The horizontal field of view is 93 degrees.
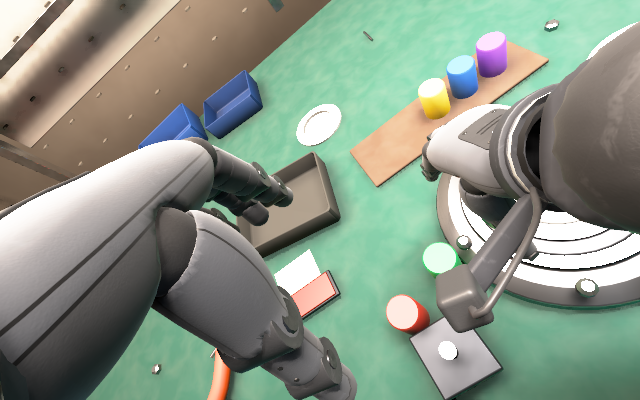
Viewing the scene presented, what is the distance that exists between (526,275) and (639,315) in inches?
4.32

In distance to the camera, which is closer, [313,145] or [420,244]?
[420,244]

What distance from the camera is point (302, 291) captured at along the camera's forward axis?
1.792 ft

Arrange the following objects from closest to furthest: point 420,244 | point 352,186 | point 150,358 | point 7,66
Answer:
point 420,244 < point 352,186 < point 150,358 < point 7,66

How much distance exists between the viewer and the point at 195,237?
0.084m

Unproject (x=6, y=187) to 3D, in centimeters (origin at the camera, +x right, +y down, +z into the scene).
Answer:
(-229.9, -9.2, 224.0)

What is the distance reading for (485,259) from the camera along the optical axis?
14.2 centimetres

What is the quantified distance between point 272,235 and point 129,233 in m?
0.599

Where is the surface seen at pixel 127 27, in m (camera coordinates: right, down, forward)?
(-0.684, -0.613, 1.086)

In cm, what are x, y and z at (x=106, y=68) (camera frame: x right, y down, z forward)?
(-80.0, -49.3, 114.5)

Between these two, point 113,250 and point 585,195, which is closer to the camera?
point 113,250

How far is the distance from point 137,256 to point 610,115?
0.126 m

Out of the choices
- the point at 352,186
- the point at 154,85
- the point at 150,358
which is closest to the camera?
the point at 352,186

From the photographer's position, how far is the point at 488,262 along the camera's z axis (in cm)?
14.2

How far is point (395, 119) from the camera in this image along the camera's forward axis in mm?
626

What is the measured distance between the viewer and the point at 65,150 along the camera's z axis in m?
2.221

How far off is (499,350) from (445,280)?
33.0 centimetres

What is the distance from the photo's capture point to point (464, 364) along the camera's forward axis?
372mm

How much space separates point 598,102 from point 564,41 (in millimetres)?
610

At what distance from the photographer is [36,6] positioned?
37.99 inches

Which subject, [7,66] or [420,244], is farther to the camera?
[7,66]

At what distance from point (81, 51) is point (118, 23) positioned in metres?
0.168

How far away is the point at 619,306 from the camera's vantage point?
34.4 centimetres
